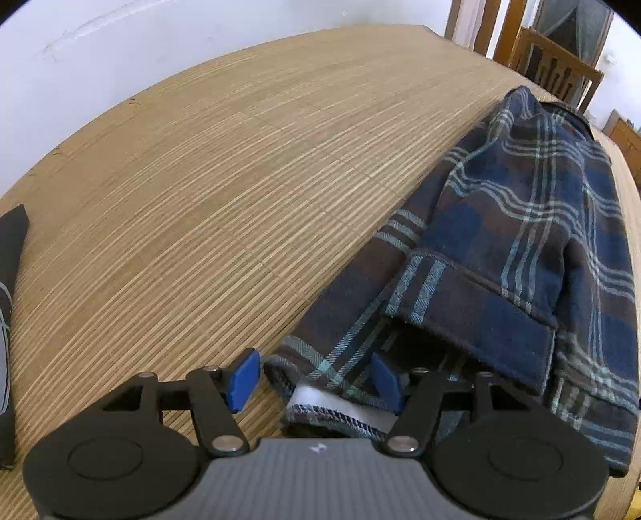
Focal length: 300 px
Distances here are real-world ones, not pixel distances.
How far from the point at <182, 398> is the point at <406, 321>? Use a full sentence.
Between the point at <406, 321> and the point at <182, 398>, the distance is 11.7 cm.
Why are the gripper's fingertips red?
They aren't red; the gripper's fingertips are blue.
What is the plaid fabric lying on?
It is lying on a tan tabletop with a striped, slatted look.
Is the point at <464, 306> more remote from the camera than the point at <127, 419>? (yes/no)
Yes.
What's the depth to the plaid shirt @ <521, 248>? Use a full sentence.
The distance between the camera and the plaid shirt @ <521, 248> comes out to 17.9 cm.
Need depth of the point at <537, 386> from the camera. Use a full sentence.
The distance between the camera and the point at <537, 386> comes out to 13.0 cm.
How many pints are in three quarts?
There are six pints in three quarts.
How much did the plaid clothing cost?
Can't tell from the photo.
